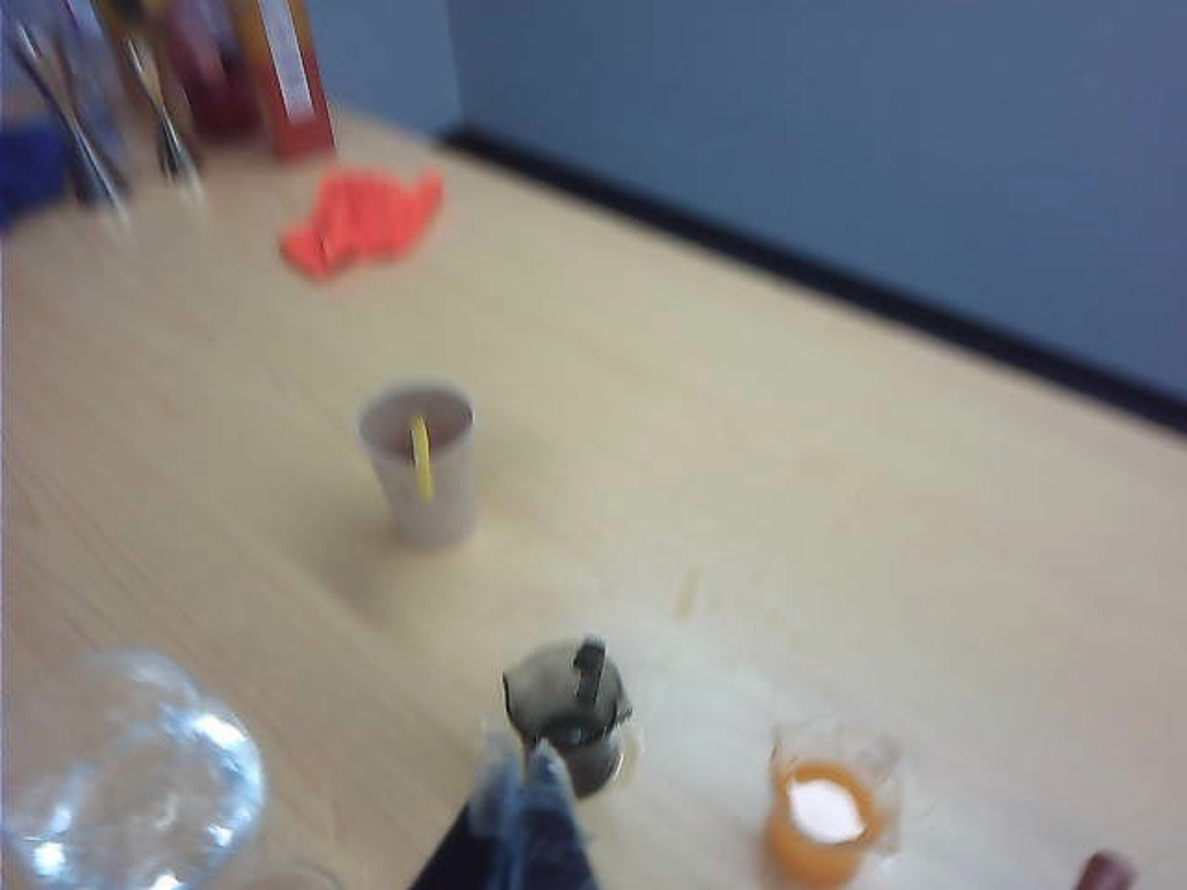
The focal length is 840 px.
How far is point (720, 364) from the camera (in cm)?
70.9
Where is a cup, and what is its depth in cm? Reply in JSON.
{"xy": [434, 520], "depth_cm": 54.7}
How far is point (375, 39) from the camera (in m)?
2.36
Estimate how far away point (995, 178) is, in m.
1.55
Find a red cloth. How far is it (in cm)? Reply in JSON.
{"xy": [368, 217], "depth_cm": 85.0}
